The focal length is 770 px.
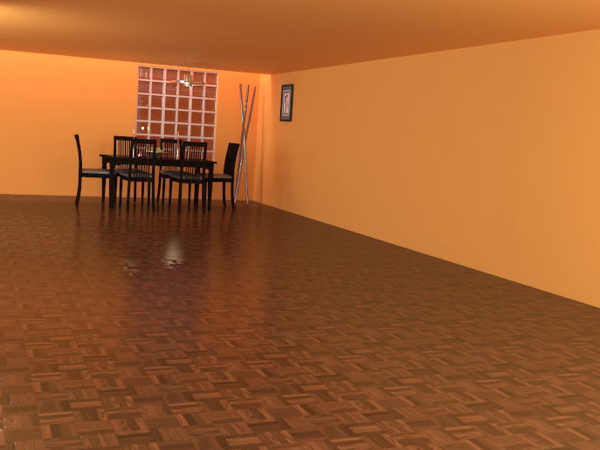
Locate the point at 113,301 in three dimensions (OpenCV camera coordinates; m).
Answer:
(-1.00, 0.41, 4.15)

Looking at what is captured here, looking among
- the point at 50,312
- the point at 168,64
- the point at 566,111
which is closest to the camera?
the point at 50,312

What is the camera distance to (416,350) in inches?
140

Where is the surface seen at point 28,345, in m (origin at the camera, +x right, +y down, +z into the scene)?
(-1.14, 0.50, 3.24)

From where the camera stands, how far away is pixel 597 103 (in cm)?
483

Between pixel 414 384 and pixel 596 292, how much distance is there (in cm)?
227

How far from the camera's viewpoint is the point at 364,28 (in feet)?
17.8

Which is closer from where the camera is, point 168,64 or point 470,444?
point 470,444

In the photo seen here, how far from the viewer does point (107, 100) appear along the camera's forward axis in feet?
32.4

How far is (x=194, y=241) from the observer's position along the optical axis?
21.4 ft

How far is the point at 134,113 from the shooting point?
10023 millimetres

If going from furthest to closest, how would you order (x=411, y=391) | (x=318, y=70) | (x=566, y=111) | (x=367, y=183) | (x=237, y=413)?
(x=318, y=70) → (x=367, y=183) → (x=566, y=111) → (x=411, y=391) → (x=237, y=413)

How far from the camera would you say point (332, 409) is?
8.91ft

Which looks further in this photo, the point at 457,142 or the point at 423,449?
the point at 457,142

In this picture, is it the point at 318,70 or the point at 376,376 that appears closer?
the point at 376,376

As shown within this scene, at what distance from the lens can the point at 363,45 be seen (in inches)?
251

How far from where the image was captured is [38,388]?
8.97 ft

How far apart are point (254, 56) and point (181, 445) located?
6.04 meters

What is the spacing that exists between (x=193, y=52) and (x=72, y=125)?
2611mm

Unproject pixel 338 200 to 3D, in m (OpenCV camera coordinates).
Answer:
(0.41, -0.26, 8.26)

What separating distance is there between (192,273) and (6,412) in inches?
103

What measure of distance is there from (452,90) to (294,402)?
413 centimetres

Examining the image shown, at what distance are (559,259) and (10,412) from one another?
3756 mm
